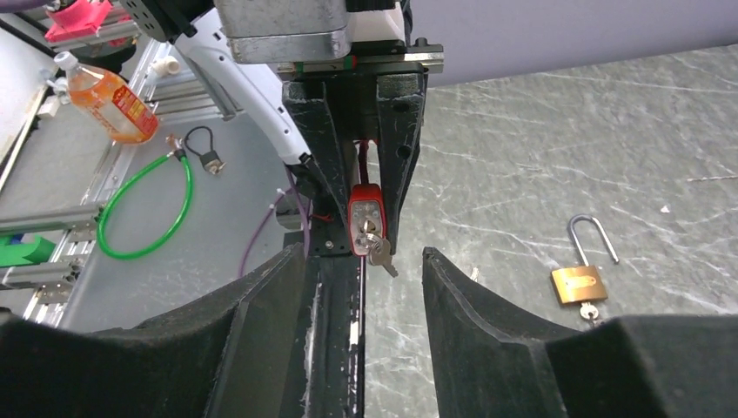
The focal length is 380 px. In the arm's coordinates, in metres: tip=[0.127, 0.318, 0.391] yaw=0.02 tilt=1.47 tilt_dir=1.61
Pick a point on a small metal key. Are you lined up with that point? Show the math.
Small metal key: at (380, 257)
Going straight down, the gripper lands at: (428, 396)
Gap right in the image ~ 0.000 m
Gap up in the image ~ 0.021 m
Image right, in the arm's axes = (cos(yaw), sin(yaw)) = (cos(0.02), sin(0.02)) = (1.000, 0.020)
Image up, in the arm's axes = (-sin(yaw), cos(yaw)) = (-0.020, 1.000)
Move = gap right * image right + gap up * image up = 0.000 * (1.000, 0.020) + 0.021 * (-0.020, 1.000) = (0.000, 0.021) m
Goal = tip + move = (0.127, 0.318) + (0.000, 0.021) = (0.127, 0.339) m
Distance to move = sqrt(0.000**2 + 0.021**2) = 0.021 m
Lined up (within 0.02 m)? 0.021 >= 0.02, so no
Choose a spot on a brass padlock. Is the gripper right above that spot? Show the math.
Brass padlock: at (577, 282)
Going straight down, the gripper lands at: (428, 396)
Gap right in the image ~ 0.203 m
Gap up in the image ~ 0.127 m
Image right, in the arm's axes = (cos(yaw), sin(yaw)) = (cos(0.02), sin(0.02)) = (1.000, 0.020)
Image up, in the arm's axes = (-sin(yaw), cos(yaw)) = (-0.020, 1.000)
Move = gap right * image right + gap up * image up = 0.203 * (1.000, 0.020) + 0.127 * (-0.020, 1.000) = (0.200, 0.131) m
Goal = tip + move = (0.127, 0.318) + (0.200, 0.131) = (0.327, 0.449) m
Distance to move = sqrt(0.200**2 + 0.131**2) = 0.239 m
Lined up (within 0.02 m)? 0.239 >= 0.02, so no
